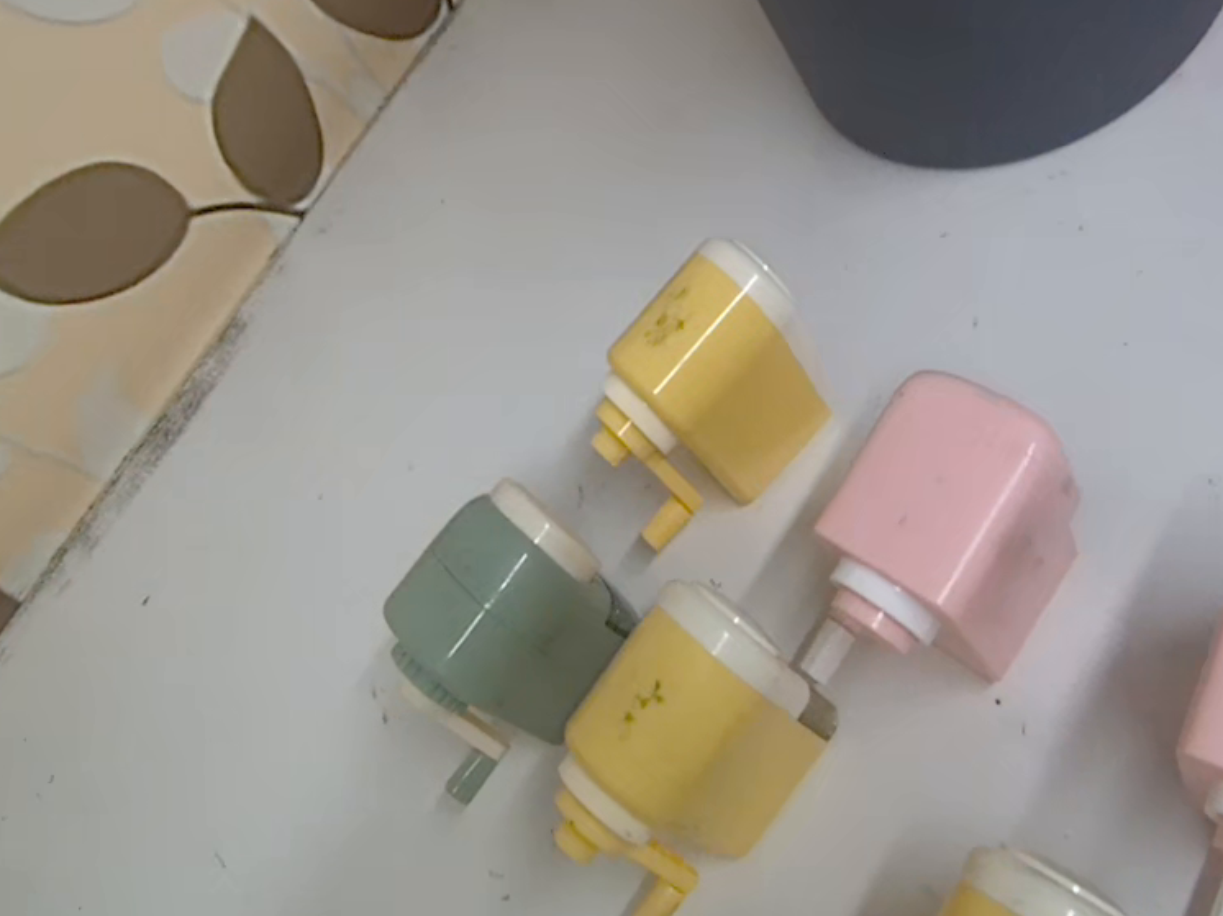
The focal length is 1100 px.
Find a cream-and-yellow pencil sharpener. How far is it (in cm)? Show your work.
Pixel: (707, 382)
Opposite edges: (594, 443), (804, 332)
Size in the image = √((804 − 594)² + (443 − 332)²) = 238 px
Real size ≈ 8.3 cm
Depth = focal length × real size ÷ size in the image = 1100 × 8.3 ÷ 238 = 38.4 cm
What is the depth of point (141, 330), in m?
0.643
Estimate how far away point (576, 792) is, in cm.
32.8
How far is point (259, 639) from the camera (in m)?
0.527
